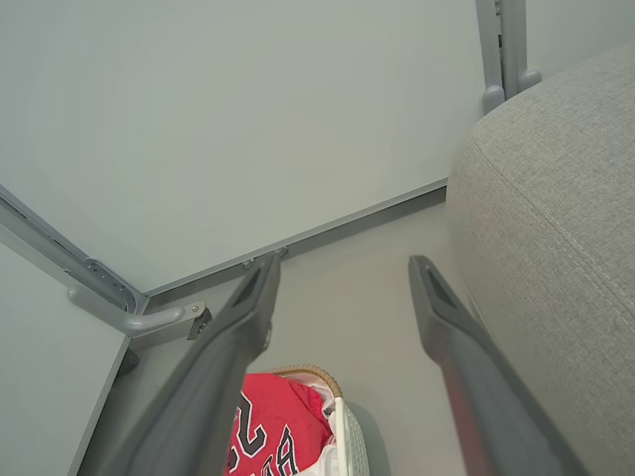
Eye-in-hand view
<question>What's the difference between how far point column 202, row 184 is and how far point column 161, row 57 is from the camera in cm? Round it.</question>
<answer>16 centimeters.</answer>
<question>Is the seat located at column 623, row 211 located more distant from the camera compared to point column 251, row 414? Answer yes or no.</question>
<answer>No.</answer>
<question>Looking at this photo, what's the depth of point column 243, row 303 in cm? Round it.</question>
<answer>9 centimeters.</answer>
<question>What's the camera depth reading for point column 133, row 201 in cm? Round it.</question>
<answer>71 centimeters.</answer>
